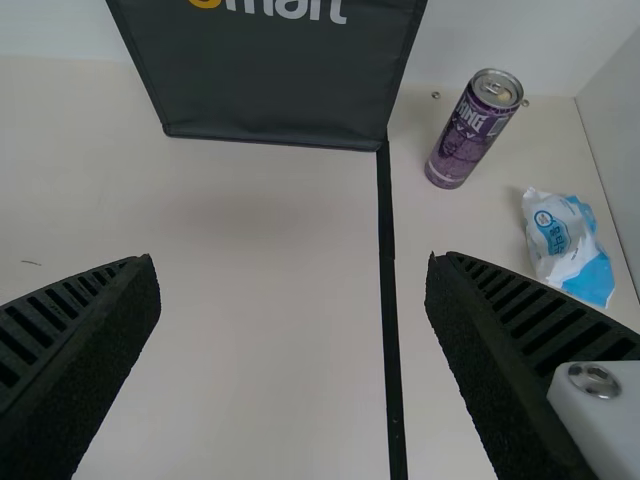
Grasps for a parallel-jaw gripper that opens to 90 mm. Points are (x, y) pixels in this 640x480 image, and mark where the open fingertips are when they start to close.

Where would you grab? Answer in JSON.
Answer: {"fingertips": [[452, 92], [517, 126]]}

